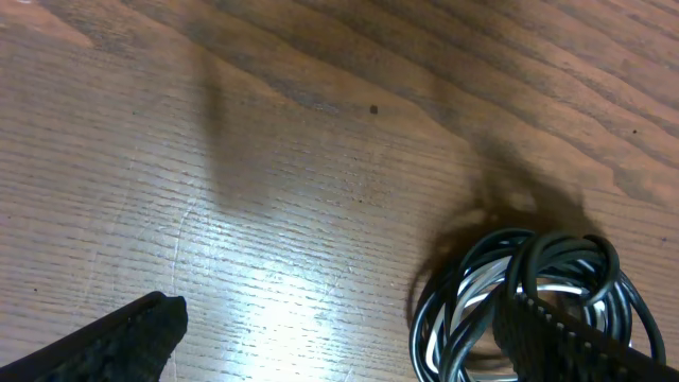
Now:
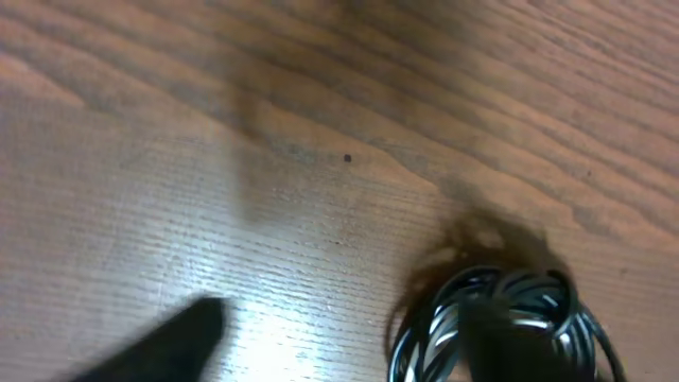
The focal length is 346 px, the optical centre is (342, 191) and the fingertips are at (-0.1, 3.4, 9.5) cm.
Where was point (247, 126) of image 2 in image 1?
[267, 72]
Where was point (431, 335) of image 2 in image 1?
[459, 298]
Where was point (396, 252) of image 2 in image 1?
[422, 212]
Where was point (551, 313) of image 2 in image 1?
[587, 279]
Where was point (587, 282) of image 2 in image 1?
[624, 250]
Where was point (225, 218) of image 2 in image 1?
[243, 171]
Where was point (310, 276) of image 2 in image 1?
[331, 235]
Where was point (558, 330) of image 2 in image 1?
[594, 297]
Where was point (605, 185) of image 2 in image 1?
[651, 145]
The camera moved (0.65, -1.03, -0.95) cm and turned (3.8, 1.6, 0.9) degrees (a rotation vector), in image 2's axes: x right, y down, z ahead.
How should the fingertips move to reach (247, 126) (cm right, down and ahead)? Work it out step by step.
Match in image 1: (267, 72)
Lens distortion: small
With the camera's turn undone = (267, 72) rotated by (-3.8, -1.6, -0.9) degrees = (257, 98)
Parallax in y = 98 - 126 = -28 px
Pixels from centre = 98 - 191 = -93 px
Depth = (focal length · move down - pixels from centre · move ahead) / parallax = (346 · (-1.03) - (-93) · (-0.95)) / (-28) = (-356.38 - 88.35) / (-28) = -444.73 / (-28) = 15.9 cm
Right of the camera = (x - centre x) · depth / focal length = (247 - 342) · 15.9 / 346 = -4.4 cm
Down from the camera = (y - centre y) · depth / focal length = (126 - 191) · 15.9 / 346 = -3.0 cm
From the fingertips = (right, down, depth) - fingertips = (-4.4, -3.0, 15.9) - (-0.1, 3.4, 9.5) = (-4.3, -6.4, 6.4) cm
Between the fingers? no
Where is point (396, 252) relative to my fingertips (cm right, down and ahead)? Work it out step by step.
Match in image 1: (422, 212)
Lens distortion: small
With the camera's turn undone = (422, 212) rotated by (-3.8, -1.6, -0.9) degrees = (413, 234)
Parallax in y = 234 - 252 = -18 px
Pixels from centre = 234 - 191 = 43 px
Depth = (focal length · move down - pixels from centre · move ahead) / parallax = (346 · (-1.03) - 43 · (-0.95)) / (-18) = (-356.38 - (-40.85)) / (-18) = -315.53 / (-18) = 17.5 cm
Right of the camera = (x - centre x) · depth / focal length = (396 - 342) · 17.5 / 346 = 2.7 cm
Down from the camera = (y - centre y) · depth / focal length = (252 - 191) · 17.5 / 346 = 3.1 cm
From the fingertips = (right, down, depth) - fingertips = (2.7, 3.1, 17.5) - (-0.1, 3.4, 9.5) = (2.8, -0.3, 8.0) cm
Between the fingers? no
